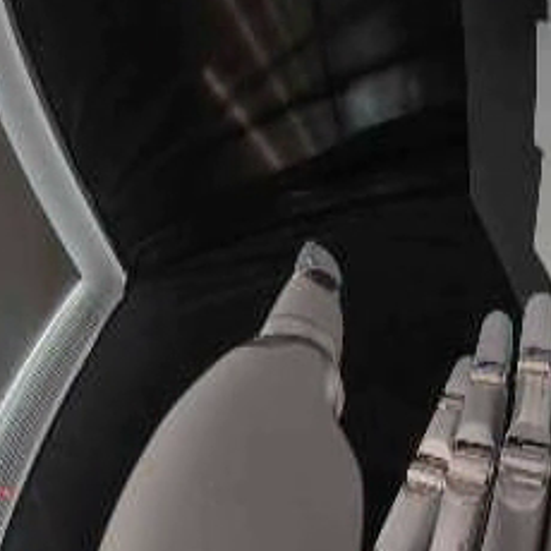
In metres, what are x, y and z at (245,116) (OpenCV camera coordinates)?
(-0.129, -0.499, 1.262)

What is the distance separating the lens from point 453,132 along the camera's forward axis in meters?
1.033

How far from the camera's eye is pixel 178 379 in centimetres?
109.7

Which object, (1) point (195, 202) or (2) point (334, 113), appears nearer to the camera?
(2) point (334, 113)

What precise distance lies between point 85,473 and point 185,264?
2.977ft

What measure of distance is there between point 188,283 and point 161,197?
0.365 m

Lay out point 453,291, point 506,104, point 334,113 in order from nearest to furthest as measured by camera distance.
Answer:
1. point 506,104
2. point 453,291
3. point 334,113

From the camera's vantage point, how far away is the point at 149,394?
3.676 ft

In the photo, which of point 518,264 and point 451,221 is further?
point 451,221

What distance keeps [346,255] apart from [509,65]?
849 millimetres

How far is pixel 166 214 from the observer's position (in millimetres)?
1605

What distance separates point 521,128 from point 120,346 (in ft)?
5.121

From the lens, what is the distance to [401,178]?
3.926ft

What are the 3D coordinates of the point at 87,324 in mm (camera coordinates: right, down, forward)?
(-983, 148, 1576)

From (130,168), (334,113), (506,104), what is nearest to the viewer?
(506,104)

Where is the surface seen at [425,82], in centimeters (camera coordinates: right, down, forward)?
(46.7, -55.5, 98.8)

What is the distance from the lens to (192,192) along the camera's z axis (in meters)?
1.506

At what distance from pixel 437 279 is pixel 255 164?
0.817 m

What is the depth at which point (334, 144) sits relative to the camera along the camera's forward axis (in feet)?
4.008

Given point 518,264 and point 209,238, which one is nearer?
point 518,264

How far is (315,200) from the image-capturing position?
4.460 ft

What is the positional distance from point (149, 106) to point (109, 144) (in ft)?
0.988

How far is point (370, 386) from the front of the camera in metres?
0.757
